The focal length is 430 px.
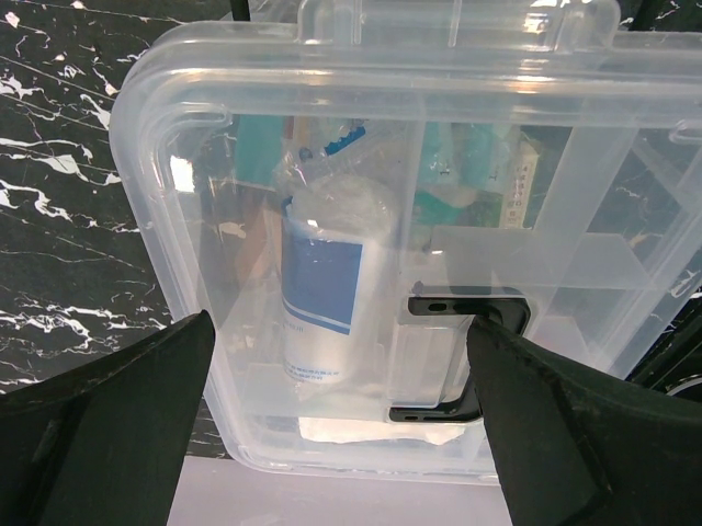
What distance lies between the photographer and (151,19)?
8.06 inches

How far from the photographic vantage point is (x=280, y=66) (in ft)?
0.31

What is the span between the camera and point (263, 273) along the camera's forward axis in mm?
142

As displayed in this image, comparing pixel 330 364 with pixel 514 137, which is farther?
pixel 330 364

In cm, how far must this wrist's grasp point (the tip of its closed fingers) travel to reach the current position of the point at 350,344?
1.0

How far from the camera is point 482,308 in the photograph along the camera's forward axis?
0.14 metres

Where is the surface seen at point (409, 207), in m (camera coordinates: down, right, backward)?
(-0.016, 0.018, -0.115)

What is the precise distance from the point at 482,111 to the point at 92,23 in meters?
0.21

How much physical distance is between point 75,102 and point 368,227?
20.9 cm

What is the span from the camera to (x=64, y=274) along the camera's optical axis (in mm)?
330

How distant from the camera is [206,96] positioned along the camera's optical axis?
0.10 metres

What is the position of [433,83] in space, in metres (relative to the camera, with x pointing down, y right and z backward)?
(-0.041, 0.020, -0.095)

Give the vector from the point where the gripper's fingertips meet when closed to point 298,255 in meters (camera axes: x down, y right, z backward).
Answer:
(-0.022, -0.011, 0.021)

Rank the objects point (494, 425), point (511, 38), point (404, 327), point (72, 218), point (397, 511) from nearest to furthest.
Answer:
point (511, 38)
point (494, 425)
point (404, 327)
point (72, 218)
point (397, 511)

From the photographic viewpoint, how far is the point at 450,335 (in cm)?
14.8

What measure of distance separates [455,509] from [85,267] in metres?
0.53

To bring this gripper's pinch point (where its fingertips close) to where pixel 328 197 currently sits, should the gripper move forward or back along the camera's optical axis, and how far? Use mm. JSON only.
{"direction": "back", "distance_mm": 33}

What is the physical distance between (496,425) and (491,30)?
0.10 metres

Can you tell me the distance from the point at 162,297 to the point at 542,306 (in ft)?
0.96

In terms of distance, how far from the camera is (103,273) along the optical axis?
0.33 metres

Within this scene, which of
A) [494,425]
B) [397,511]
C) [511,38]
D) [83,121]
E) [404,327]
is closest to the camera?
[511,38]

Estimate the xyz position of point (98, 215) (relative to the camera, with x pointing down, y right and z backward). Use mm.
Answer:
(-34, -165, -289)

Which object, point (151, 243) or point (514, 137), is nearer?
point (514, 137)

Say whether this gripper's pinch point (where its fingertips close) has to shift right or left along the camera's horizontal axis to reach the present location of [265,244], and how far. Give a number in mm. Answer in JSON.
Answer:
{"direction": "left", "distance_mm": 22}

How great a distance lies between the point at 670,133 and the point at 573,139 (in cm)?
2.0

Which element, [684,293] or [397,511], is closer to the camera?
[684,293]

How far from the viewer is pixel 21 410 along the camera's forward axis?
0.07 m
